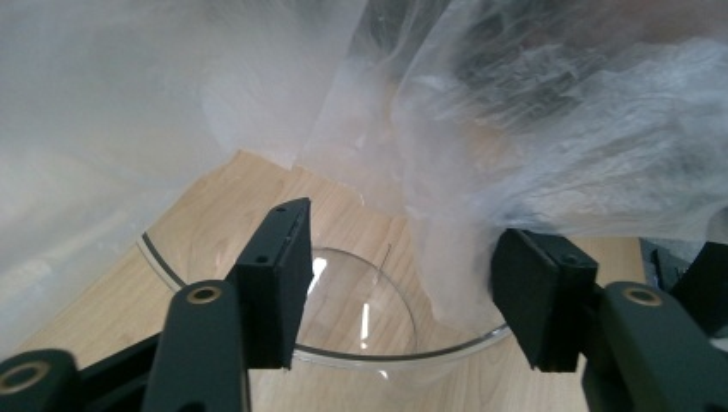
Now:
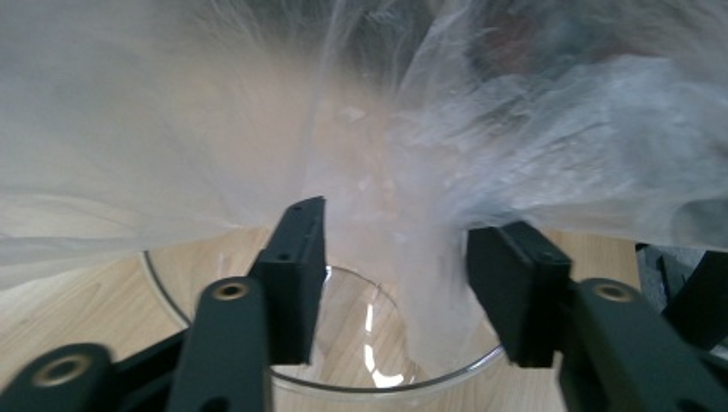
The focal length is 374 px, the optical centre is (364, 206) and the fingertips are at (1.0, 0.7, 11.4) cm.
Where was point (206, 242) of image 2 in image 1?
[204, 221]
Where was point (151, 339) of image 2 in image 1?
[143, 323]
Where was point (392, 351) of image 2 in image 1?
[394, 336]
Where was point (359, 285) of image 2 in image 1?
[360, 269]
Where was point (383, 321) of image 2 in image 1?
[385, 306]
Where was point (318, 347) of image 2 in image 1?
[316, 332]
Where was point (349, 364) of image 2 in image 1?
[349, 349]
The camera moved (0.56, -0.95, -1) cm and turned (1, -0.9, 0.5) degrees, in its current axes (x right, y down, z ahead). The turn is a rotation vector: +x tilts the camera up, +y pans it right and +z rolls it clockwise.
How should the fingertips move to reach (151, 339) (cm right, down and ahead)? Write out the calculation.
Same point in image 1: (143, 323)
Lens distortion: small, but there's too little parallax to triangulate reliably
Depth by eye: about 25.3 cm
Right of the camera = (x - centre x) * depth / focal length = (151 - 364) * 25.3 / 374 = -14.4 cm
Down from the camera = (y - centre y) * depth / focal length = (339 - 206) * 25.3 / 374 = 9.0 cm
From the fingertips = (right, down, depth) - fingertips = (-14.4, 9.0, 25.3) - (1.0, 0.7, 11.4) = (-15.4, 8.3, 13.9) cm
Between the fingers? no
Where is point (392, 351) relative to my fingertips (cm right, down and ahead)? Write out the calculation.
Same point in image 1: (394, 336)
Lens distortion: small
Corrected for the turn = (394, 336) rotated by (-1, 0.9, -0.5) degrees = (401, 343)
Shift in x = 401 - 392 = 9 px, too small to triangulate
Depth by eye: about 27.8 cm
Right of the camera = (x - centre x) * depth / focal length = (392 - 364) * 27.8 / 374 = 2.1 cm
Down from the camera = (y - centre y) * depth / focal length = (351 - 206) * 27.8 / 374 = 10.8 cm
From the fingertips = (right, down, depth) - fingertips = (2.1, 10.8, 27.8) - (1.0, 0.7, 11.4) = (1.1, 10.1, 16.4) cm
Between the fingers? no
